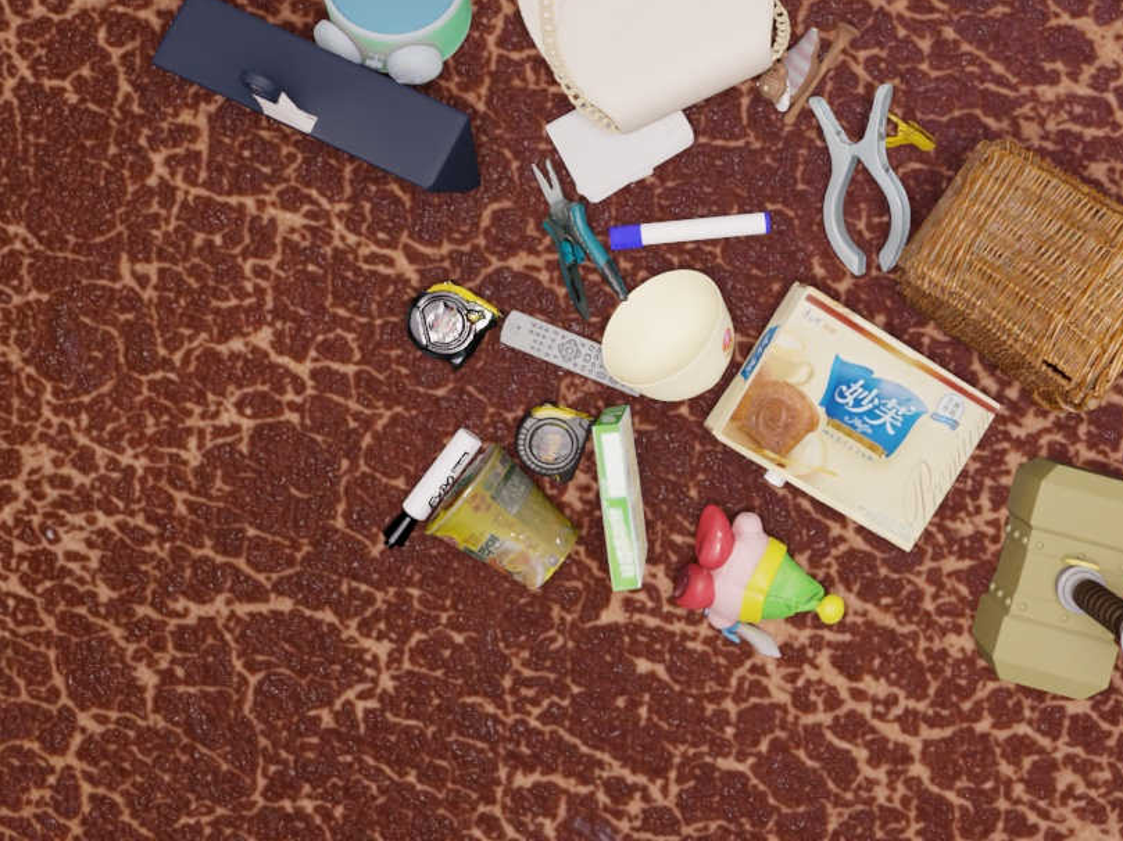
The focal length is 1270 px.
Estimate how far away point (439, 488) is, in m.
1.131
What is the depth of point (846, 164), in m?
1.091
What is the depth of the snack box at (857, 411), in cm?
110.8
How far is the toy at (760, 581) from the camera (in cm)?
111.6
